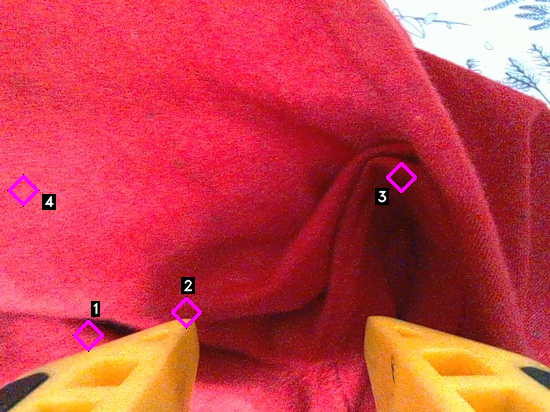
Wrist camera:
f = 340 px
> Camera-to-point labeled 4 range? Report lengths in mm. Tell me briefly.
102 millimetres.
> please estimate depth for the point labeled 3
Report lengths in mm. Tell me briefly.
Maybe 106 millimetres.
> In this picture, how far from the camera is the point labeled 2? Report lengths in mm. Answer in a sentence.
I'd estimate 106 millimetres.
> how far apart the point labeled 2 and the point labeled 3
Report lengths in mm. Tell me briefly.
Around 80 millimetres.
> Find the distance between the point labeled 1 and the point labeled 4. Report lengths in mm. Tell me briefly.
Close to 51 millimetres.
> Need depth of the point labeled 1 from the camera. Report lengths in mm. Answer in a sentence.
I'd estimate 110 millimetres.
